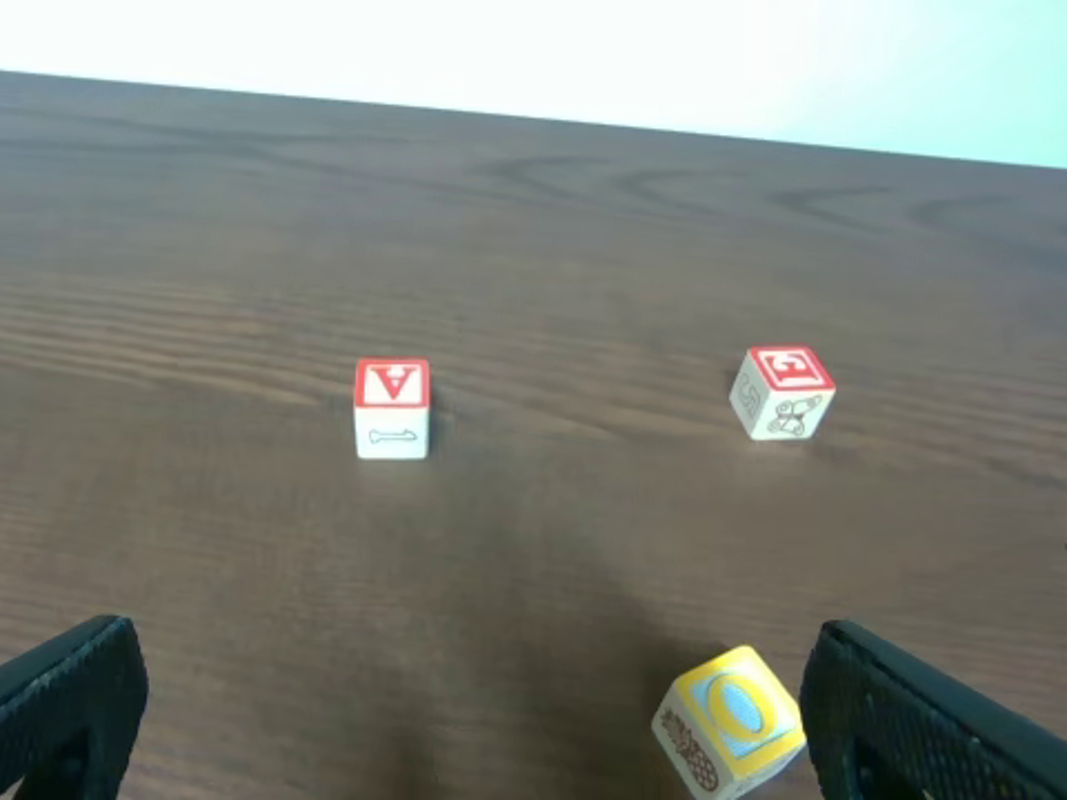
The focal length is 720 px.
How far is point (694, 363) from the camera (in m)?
0.36
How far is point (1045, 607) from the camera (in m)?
0.27
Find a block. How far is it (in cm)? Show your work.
Location: (725, 723)
Endpoints: (673, 760), (784, 690)
Size in pixels = √((784 − 673)² + (760 − 690)²) = 131 px
Actual size ≈ 3.9 cm
Distance = focal length × actual size / size in pixels = 720 × 3.9 / 131 = 21.4 cm
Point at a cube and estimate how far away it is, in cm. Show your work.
Location: (390, 381)
Endpoints: (392, 358), (392, 458)
Size in pixels = 458 − 358 = 100 px
Actual size ≈ 4.2 cm
Distance = focal length × actual size / size in pixels = 720 × 4.2 / 100 = 30.2 cm
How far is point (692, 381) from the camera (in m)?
0.35
